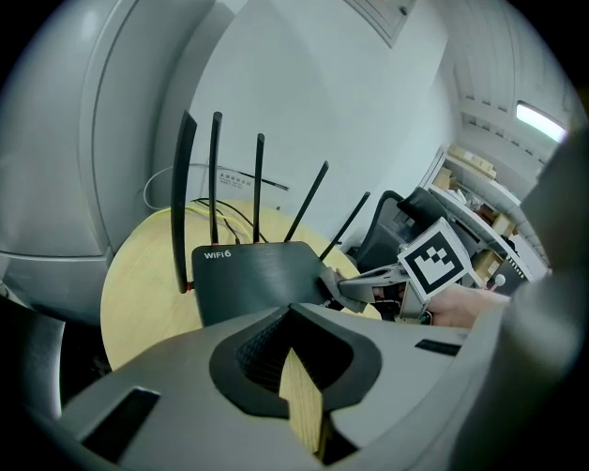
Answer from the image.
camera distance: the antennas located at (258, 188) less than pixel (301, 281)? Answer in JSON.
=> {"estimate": true}
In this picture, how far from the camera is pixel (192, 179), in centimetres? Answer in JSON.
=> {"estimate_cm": 39.6}
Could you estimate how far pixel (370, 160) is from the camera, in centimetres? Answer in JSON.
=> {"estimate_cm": 62.3}
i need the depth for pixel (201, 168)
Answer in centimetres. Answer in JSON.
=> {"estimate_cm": 38.7}
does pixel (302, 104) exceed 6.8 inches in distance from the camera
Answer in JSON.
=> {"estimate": true}
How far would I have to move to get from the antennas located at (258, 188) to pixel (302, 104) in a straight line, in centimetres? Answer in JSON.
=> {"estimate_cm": 40.3}
